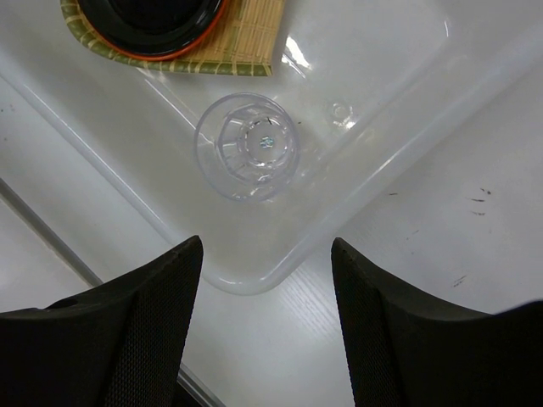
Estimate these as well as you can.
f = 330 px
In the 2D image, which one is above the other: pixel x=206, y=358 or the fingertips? the fingertips
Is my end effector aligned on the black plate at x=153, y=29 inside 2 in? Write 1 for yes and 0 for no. 0
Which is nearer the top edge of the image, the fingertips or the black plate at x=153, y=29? the black plate at x=153, y=29
